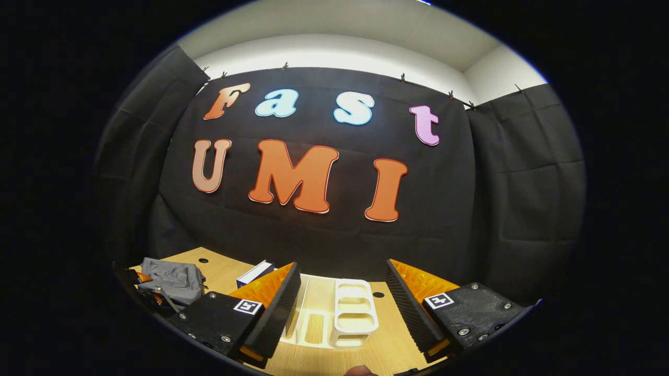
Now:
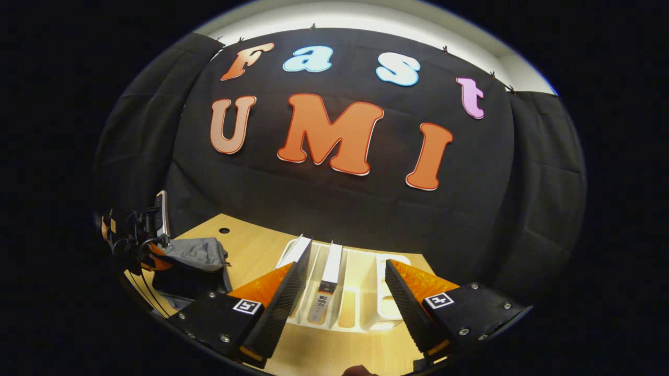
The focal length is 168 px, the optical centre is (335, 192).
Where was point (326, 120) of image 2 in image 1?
[289, 164]
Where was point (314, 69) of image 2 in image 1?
[281, 114]
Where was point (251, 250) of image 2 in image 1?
[227, 279]
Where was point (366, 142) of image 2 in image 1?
[324, 183]
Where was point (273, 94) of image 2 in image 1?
[246, 138]
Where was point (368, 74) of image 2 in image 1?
[326, 116]
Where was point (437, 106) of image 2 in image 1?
[390, 140]
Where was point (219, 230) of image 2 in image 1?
[199, 259]
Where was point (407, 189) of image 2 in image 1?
[367, 222]
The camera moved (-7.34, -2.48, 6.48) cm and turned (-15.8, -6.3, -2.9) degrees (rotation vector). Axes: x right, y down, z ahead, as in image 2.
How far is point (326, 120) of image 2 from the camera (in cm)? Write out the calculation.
Same point in image 1: (289, 164)
Lens distortion: too large to triangulate
Depth by eye: about 55.3 cm
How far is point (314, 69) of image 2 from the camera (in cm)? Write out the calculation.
Same point in image 1: (281, 114)
Lens distortion: too large to triangulate
Depth by eye: about 49.0 cm
